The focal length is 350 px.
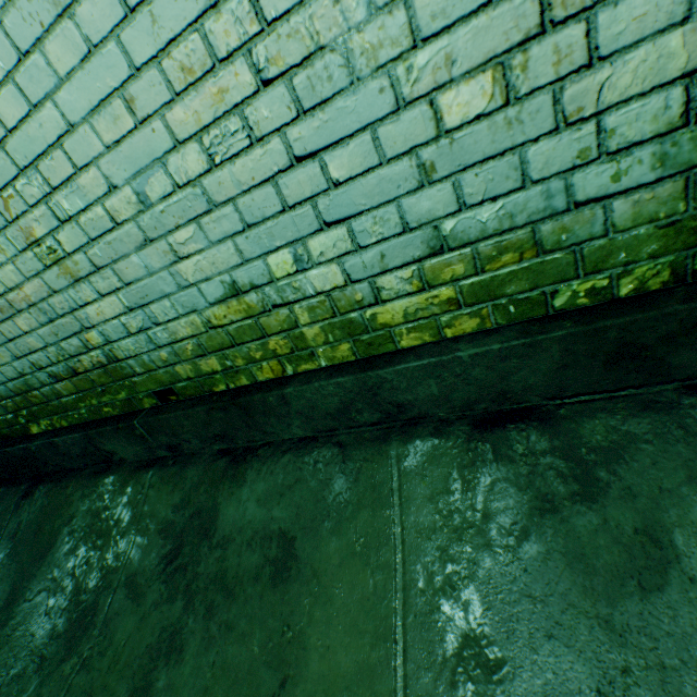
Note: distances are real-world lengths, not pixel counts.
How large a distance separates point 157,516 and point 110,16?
1.73 meters

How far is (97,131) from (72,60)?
6.5 inches

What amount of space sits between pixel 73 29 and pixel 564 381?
1.64 metres

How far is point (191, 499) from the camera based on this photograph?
4.88 ft

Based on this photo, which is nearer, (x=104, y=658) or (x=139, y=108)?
(x=139, y=108)

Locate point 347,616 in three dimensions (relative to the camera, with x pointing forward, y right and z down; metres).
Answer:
(0.98, 0.00, 0.76)

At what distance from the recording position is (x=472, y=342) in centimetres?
105

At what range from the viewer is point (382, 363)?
1.17 metres

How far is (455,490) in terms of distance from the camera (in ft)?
3.34

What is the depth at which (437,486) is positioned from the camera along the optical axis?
1046mm

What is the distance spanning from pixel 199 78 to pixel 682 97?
3.62 ft

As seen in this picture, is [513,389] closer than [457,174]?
No

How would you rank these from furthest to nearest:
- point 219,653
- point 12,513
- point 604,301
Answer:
point 12,513
point 219,653
point 604,301

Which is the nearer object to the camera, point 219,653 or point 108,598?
point 219,653

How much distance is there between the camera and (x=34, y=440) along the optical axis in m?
2.10

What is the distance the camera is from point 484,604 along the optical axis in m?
0.86

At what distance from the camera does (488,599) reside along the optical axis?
863mm

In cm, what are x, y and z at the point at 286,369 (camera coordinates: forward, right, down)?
(139, -25, 8)

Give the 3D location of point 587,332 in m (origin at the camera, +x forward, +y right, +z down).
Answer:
(0.91, 0.62, -0.04)

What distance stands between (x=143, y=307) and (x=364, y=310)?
0.91m

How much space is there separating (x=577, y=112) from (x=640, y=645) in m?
1.13

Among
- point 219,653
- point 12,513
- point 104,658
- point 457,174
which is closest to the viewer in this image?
point 457,174

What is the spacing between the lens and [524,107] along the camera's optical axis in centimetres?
78
